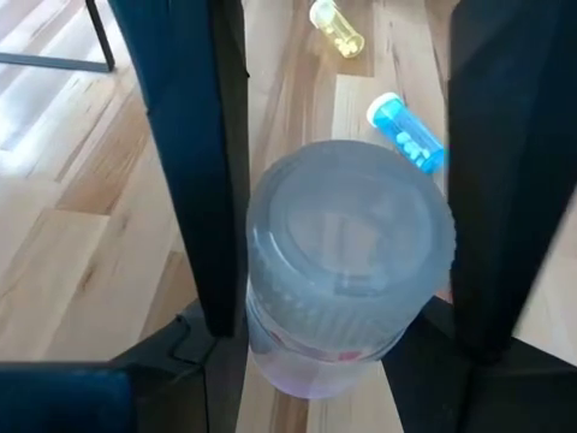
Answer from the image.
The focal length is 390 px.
Q: Guess how far the spot at pixel [37, 158] is from the lens.
A. 27.0 cm
B. 16.4 cm
A: A. 27.0 cm
Q: Guess how far the spot at pixel [416, 224] is from the lens.
A. 4.9 cm
B. 7.0 cm
A: B. 7.0 cm
Q: Guess how far the spot at pixel [420, 348] is from the lens.
A. 7.6 cm
B. 14.2 cm
A: A. 7.6 cm
Q: Guess how far the spot at pixel [125, 347] is from the lens.
A. 33.4 cm
B. 19.5 cm
A: B. 19.5 cm
Q: Guess how far the spot at pixel [482, 236] is from the lens.
A. 11.9 cm
B. 8.5 cm
C. 6.1 cm
A: C. 6.1 cm
